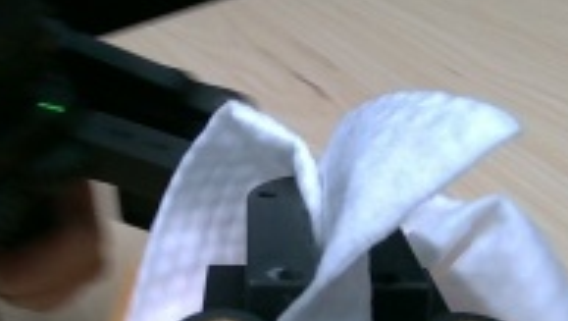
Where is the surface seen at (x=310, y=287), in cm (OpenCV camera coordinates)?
(0.3, 1.5, 7.4)

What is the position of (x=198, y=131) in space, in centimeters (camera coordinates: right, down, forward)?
(-2.3, -0.8, 17.3)

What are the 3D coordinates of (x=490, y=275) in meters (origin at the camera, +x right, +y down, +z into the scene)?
(0.029, 0.016, 0.091)

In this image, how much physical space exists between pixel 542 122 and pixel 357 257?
319 mm

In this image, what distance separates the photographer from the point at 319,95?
412 mm

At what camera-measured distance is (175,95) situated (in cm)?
16.9

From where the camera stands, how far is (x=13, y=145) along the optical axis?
0.148 meters

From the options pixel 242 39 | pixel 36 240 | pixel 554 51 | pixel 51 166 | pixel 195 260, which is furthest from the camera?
pixel 242 39

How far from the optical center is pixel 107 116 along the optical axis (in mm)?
164

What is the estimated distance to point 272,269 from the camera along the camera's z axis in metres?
0.078

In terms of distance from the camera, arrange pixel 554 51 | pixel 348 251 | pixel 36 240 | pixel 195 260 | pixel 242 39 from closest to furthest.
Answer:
pixel 348 251, pixel 195 260, pixel 36 240, pixel 554 51, pixel 242 39

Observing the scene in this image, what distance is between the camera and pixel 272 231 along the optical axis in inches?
3.41

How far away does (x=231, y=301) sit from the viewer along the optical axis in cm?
8.2

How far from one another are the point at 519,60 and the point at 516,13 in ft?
0.234

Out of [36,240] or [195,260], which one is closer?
[195,260]

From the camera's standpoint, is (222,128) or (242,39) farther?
(242,39)

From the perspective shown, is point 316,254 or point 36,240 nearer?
point 316,254

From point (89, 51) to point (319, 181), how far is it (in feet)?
0.313

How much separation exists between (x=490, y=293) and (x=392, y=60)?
362 mm

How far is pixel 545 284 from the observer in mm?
91

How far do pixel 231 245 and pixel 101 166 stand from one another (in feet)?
0.225

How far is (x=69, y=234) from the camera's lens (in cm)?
19.5
